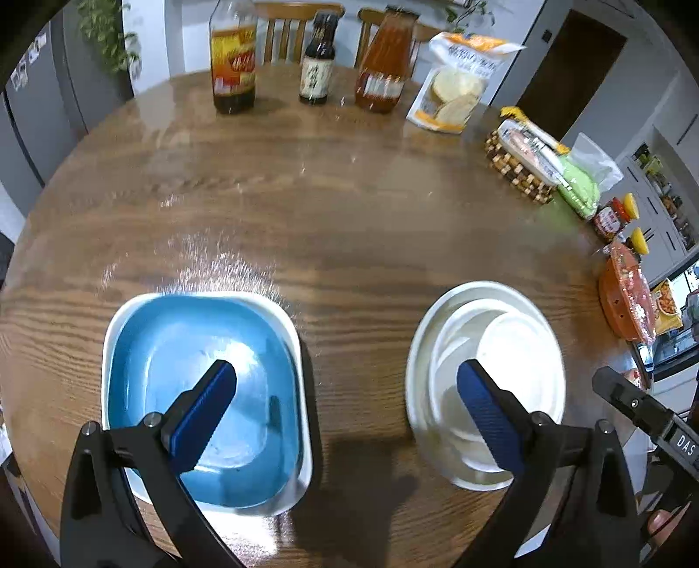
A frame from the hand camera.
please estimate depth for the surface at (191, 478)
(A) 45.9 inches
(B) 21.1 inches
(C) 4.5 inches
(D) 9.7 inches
C
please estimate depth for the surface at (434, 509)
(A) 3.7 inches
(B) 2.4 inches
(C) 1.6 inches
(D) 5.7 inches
D
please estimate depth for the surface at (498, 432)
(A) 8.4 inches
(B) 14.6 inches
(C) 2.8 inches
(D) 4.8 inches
C
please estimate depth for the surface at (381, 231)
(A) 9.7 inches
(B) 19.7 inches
A
